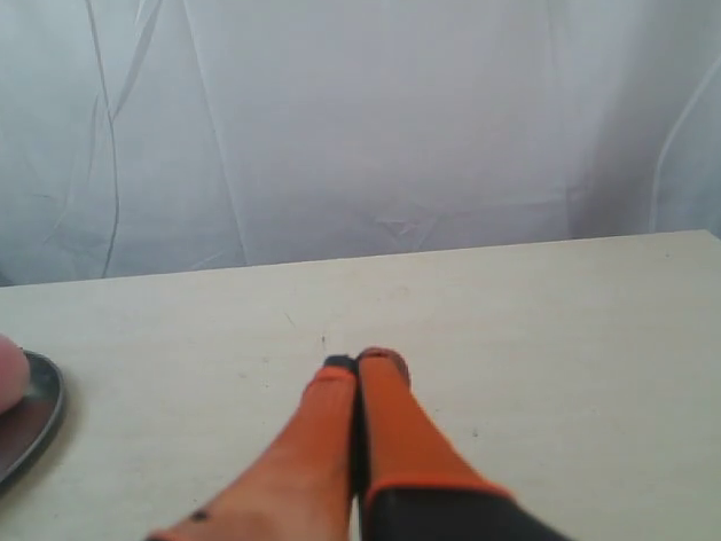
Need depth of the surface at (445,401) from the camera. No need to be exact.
18 inches
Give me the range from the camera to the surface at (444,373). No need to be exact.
19 inches
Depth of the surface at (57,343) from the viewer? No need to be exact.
23 inches
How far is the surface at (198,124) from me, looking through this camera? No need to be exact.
29 inches
